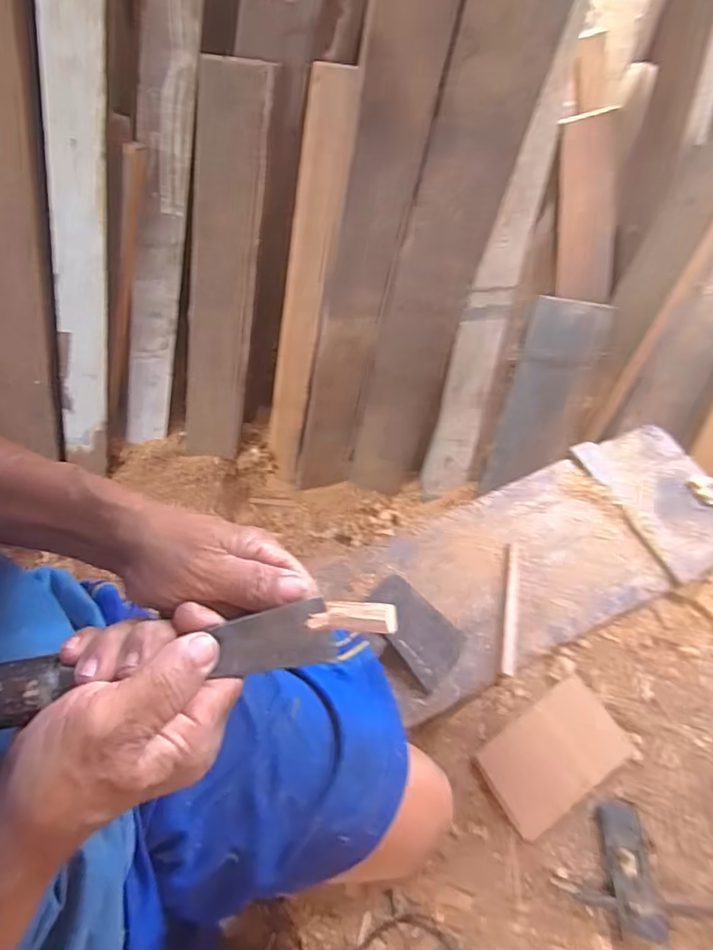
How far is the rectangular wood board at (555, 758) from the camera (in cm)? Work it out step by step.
Endpoints: (498, 804), (607, 711)
Physical size ~ 26.1 cm
Size in the image = sqrt((607 - 498)**2 + (804 - 711)**2) = 143 px
Focal length ~ 550 px
Depth = focal length * physical size / size in the image = 550 * 26.1 / 143 = 100.4 cm
